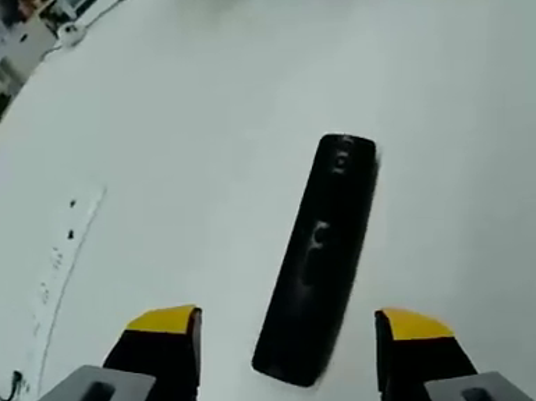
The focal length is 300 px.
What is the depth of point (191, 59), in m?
0.295
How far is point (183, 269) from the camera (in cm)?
18.5
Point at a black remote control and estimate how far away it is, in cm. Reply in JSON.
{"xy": [316, 254], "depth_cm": 15.8}
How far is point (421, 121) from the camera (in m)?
0.196
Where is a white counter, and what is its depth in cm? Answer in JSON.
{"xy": [500, 166], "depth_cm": 16.5}
